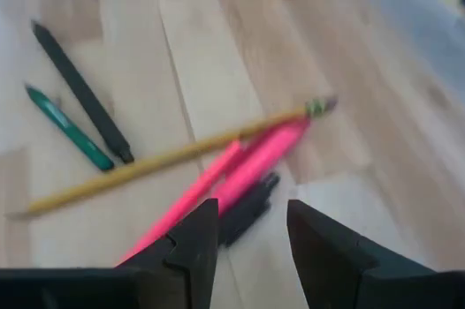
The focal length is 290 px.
If we only count the gripper's forward direction, how far is the yellow pencil near <316, 107> from the fingertips? Write numbers in words.
Seven centimetres
For the gripper to line up with the yellow pencil near <316, 107>, what vertical move in the end effector's frame is needed? Write numbers in words.
Up three centimetres
